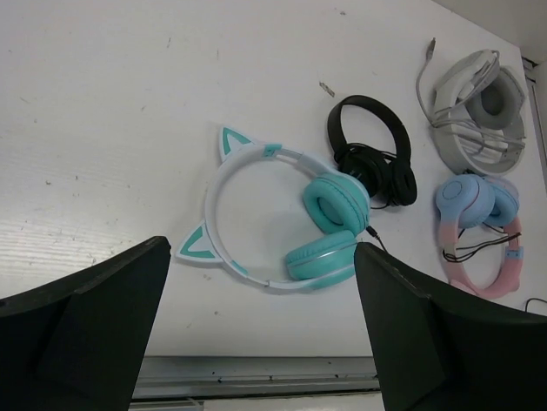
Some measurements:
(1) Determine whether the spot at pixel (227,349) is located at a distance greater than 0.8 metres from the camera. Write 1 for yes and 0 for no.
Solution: 0
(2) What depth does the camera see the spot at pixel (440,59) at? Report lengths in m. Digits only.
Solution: 0.671
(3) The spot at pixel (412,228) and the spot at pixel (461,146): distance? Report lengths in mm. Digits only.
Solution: 164
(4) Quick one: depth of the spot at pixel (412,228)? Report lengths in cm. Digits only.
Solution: 53.1
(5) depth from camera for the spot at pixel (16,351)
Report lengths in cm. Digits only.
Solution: 6.3
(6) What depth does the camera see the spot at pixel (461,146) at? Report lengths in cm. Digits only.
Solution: 55.9
